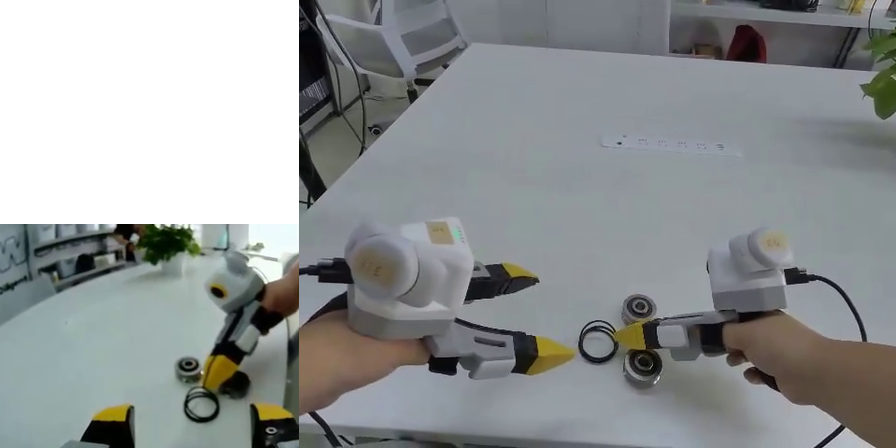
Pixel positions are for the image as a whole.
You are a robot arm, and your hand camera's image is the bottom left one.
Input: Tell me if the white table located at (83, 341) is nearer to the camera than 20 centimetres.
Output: no
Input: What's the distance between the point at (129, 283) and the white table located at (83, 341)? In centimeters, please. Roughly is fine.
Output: 51 centimetres
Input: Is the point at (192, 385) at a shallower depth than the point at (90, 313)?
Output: yes
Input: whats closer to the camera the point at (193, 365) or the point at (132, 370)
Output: the point at (193, 365)
